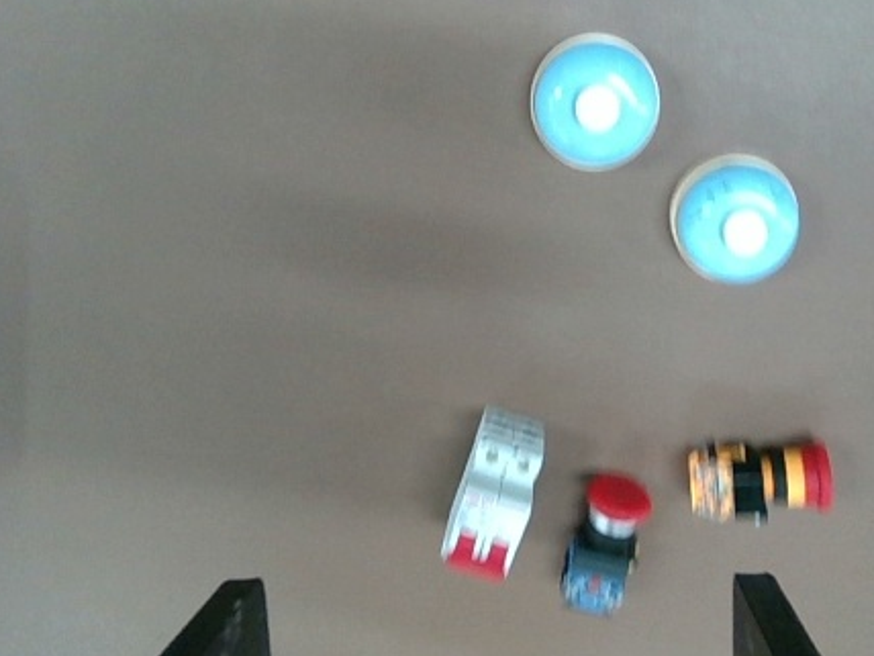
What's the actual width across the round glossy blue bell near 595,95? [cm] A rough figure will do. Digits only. 6
